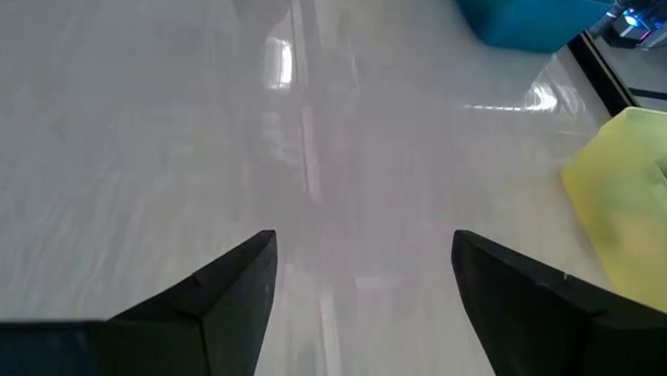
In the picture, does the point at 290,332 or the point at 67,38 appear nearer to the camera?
the point at 290,332

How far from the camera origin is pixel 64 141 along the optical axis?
7.92 inches

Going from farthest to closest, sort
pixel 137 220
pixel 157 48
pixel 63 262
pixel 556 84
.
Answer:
pixel 556 84, pixel 157 48, pixel 137 220, pixel 63 262

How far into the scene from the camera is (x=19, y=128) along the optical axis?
0.20 metres

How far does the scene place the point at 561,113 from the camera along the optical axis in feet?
1.16

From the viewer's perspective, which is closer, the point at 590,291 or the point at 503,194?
the point at 590,291

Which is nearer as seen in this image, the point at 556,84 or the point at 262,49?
the point at 262,49

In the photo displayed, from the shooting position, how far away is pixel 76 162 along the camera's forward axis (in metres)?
0.20

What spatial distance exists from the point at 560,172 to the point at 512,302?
0.28m

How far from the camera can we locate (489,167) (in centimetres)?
28.6

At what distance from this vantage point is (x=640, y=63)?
2.53 metres

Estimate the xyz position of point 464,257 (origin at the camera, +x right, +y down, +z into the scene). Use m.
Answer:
(0.036, 0.019, 0.098)

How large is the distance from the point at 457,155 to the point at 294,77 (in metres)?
0.14

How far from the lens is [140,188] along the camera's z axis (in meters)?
0.20

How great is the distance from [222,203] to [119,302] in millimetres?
72

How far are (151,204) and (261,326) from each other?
13.8 centimetres

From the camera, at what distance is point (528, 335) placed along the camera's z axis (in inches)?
2.82

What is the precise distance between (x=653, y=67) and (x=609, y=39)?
34.7 centimetres

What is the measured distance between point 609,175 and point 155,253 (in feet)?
1.01

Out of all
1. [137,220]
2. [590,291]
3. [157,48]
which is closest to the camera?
[590,291]

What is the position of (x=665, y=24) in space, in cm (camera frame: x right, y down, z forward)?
(234.5, -115.3, 254.3)

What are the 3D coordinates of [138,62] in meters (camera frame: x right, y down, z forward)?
(-0.137, -0.088, 0.245)

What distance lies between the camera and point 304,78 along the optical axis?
281 millimetres
